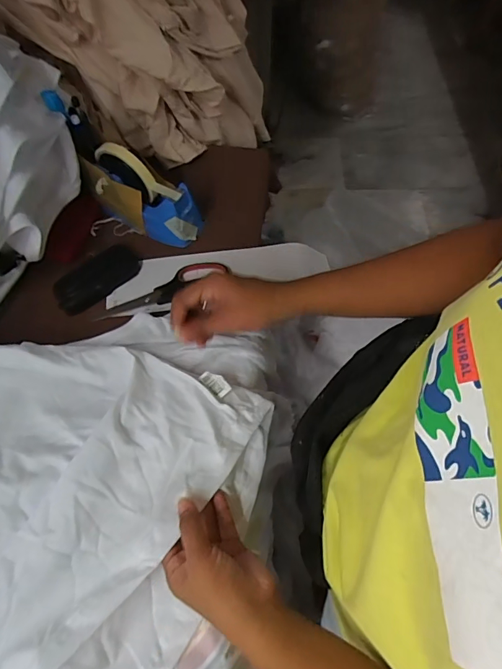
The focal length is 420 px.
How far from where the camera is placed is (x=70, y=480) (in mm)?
385

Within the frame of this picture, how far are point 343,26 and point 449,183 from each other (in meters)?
0.68

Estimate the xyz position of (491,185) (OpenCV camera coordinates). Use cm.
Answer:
(91.9, -56.9, 159.6)

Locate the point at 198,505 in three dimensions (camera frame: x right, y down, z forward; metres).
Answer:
(-0.049, 0.159, 0.388)

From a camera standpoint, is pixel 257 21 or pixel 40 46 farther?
pixel 257 21

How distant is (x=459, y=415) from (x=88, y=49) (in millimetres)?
561

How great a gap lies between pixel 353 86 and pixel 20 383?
168.8 centimetres

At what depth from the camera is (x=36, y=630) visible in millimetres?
339

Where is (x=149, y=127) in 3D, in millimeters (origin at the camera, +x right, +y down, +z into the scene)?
(-142, -289, 584)

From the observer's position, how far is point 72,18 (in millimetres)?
465

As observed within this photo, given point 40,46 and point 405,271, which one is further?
point 40,46

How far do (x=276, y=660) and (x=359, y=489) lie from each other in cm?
12.9

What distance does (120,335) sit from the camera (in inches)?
19.05

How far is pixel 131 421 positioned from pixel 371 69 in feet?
5.61

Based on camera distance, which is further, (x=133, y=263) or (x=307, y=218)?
(x=307, y=218)

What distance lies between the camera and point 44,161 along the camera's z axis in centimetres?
48.7

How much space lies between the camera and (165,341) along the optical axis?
0.49 metres

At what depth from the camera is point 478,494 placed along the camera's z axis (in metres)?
0.18

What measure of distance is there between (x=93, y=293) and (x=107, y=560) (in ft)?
1.01

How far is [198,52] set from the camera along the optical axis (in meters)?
0.56

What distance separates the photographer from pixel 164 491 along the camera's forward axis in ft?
1.30

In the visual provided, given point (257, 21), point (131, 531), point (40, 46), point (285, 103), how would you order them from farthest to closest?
point (285, 103) > point (257, 21) > point (40, 46) > point (131, 531)

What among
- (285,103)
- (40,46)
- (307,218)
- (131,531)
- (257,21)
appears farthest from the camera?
(285,103)
